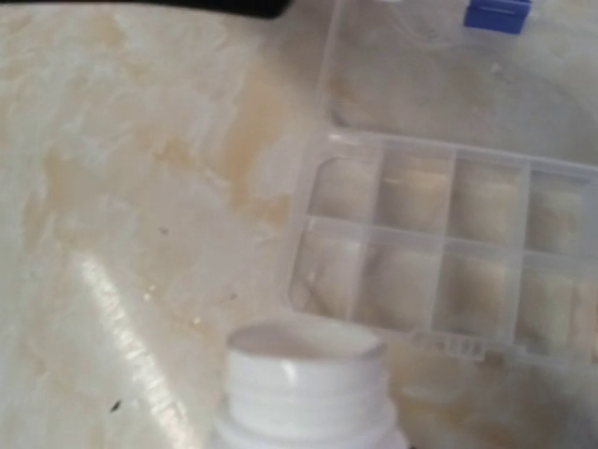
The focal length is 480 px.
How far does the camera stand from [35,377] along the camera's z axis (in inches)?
6.92

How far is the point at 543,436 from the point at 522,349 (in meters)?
0.03

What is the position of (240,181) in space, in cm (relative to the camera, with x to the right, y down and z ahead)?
(-2.1, -1.7, 18.6)

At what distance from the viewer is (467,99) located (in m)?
0.18

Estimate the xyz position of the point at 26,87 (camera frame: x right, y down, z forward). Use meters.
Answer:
(-0.141, -0.072, 0.227)

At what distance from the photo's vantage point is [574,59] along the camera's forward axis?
17.7 cm

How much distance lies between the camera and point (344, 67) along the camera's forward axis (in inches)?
7.65

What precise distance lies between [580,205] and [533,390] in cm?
6.9

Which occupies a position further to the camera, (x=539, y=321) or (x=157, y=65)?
(x=157, y=65)

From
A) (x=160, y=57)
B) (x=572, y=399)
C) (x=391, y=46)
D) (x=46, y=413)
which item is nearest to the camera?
(x=572, y=399)

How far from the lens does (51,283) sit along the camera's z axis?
187 millimetres

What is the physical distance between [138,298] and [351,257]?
0.08m

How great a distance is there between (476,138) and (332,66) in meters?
0.07

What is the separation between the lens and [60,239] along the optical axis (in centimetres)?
19.3

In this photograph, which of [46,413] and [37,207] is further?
[37,207]

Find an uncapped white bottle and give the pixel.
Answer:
[304, 387]

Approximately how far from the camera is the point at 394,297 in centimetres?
16.2

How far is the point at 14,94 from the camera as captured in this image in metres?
0.23
